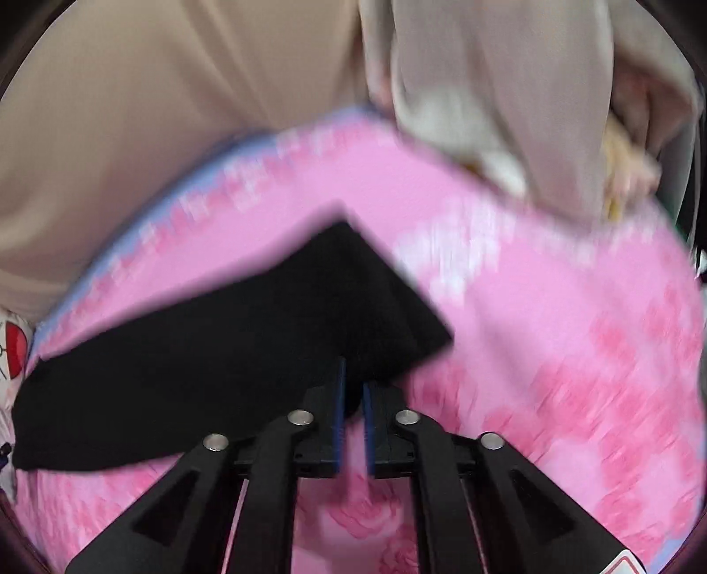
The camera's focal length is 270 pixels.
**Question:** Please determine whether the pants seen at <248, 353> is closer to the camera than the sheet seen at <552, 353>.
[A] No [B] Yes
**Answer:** A

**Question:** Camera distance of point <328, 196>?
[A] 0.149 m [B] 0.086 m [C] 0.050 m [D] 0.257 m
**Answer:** D

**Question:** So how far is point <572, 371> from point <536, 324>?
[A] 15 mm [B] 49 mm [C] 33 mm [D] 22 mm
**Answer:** C

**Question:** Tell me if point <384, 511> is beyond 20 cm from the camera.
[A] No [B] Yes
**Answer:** A

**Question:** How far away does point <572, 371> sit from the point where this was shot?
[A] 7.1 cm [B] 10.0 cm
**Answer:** B

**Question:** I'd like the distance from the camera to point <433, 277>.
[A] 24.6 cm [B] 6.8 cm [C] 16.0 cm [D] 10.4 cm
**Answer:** C

